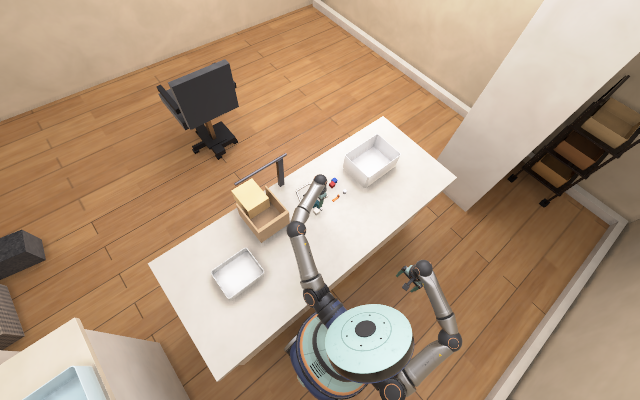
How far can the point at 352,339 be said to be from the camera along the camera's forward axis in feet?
3.02

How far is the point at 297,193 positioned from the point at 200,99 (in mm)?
1081

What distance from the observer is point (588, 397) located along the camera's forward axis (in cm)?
151.6

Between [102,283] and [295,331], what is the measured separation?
150.5 centimetres

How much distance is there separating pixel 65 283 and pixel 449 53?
161.88 inches

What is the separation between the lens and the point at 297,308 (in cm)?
151.2

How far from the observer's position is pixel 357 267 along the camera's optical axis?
235.3 cm

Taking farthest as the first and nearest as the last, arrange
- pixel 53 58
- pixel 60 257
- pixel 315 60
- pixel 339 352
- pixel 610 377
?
pixel 315 60 → pixel 53 58 → pixel 60 257 → pixel 610 377 → pixel 339 352

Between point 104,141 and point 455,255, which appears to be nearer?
point 455,255

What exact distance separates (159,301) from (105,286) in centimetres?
43.4

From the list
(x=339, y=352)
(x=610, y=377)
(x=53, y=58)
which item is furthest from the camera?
(x=53, y=58)

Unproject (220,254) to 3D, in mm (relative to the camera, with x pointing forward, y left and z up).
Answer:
(1621, 545, -298)

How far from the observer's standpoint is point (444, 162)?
8.693ft

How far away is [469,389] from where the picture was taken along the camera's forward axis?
206.8 cm

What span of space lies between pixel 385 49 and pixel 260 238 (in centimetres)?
326.5

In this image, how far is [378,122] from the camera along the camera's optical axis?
7.201 ft

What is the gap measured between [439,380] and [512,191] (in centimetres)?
192.3

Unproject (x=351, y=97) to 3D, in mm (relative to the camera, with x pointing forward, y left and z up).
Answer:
(3436, -365, 1189)

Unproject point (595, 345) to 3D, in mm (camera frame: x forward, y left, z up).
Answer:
(1784, -1659, -876)

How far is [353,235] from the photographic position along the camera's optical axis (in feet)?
5.68

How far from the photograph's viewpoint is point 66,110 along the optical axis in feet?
9.98

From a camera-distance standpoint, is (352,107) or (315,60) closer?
(352,107)
